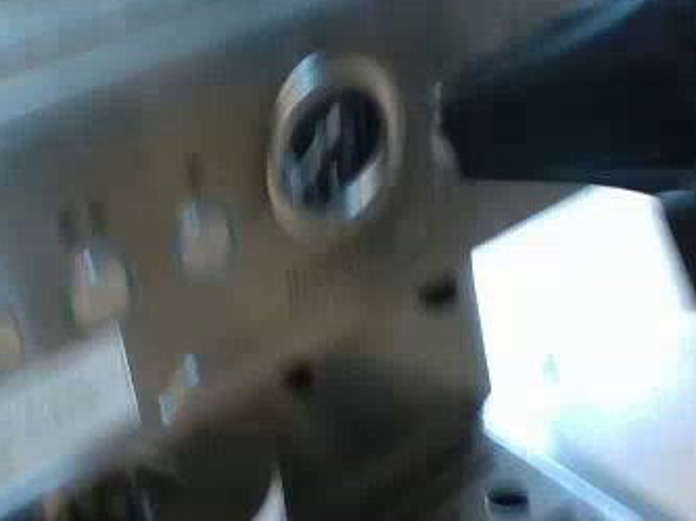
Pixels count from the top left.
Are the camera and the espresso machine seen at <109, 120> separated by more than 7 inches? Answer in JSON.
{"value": true}
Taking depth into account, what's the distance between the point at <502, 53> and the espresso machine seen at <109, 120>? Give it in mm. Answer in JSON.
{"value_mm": 87}
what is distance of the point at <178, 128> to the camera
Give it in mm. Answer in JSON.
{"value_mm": 292}
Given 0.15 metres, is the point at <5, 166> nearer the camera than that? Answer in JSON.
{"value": false}
